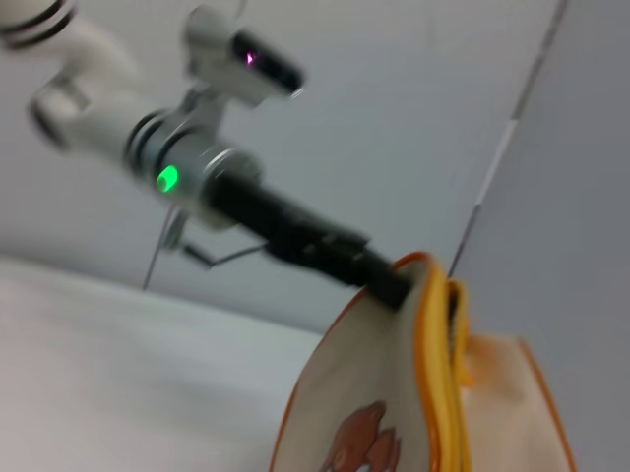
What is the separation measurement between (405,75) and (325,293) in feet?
1.091

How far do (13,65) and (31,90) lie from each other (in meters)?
0.033

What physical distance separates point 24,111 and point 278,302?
40.8 cm

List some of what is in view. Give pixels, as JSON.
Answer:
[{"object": "bag", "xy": [384, 414]}]

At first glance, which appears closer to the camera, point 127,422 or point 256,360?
point 127,422

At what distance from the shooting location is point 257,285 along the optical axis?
2.793ft

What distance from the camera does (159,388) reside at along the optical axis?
24.06 inches

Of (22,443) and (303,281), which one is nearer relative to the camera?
(22,443)

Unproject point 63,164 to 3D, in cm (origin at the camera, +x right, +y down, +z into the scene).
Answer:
(-31.9, -9.0, 74.2)

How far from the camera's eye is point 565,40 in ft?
2.762

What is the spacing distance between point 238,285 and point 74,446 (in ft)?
1.242

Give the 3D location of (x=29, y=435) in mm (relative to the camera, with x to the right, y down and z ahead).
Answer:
(-235, 159, 482)

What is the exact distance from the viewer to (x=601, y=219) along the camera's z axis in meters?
0.714

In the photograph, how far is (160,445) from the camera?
1.725 ft

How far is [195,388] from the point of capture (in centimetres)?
63.6

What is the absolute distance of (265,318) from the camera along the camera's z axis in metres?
0.872

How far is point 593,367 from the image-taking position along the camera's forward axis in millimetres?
679
